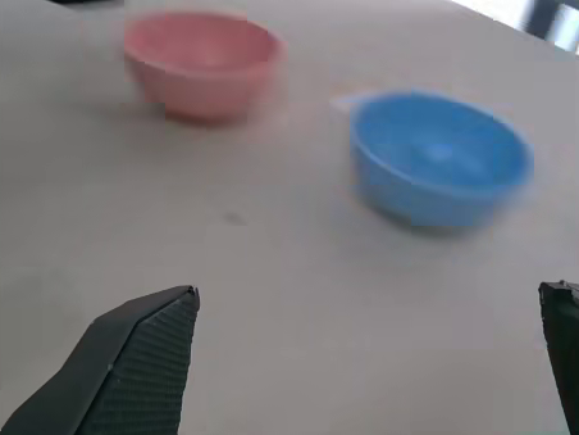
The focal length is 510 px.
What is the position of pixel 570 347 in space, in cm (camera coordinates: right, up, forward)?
(4.9, -2.3, 8.4)

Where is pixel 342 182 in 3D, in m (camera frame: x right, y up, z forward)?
(0.041, 0.026, 0.392)

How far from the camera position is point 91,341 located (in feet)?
0.240

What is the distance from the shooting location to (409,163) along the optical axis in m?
0.385

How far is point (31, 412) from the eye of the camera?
0.062m

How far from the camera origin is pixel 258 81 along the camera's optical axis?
39.4cm

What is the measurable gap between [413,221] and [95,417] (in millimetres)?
293

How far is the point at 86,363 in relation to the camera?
6.8 cm

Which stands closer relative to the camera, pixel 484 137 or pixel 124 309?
pixel 124 309

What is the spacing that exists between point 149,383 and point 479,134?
370 mm

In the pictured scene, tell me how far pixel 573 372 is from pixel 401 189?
0.231 meters

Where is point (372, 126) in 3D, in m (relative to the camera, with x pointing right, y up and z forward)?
(0.061, 0.066, 0.370)

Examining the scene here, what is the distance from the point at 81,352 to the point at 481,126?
37.6 centimetres

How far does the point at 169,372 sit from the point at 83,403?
2.5cm

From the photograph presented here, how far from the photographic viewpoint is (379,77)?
55.0 centimetres

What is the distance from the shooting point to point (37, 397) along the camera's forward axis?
0.064 metres

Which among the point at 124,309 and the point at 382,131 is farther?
the point at 382,131

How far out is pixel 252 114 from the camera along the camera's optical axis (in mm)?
449

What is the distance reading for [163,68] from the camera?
1.211 feet
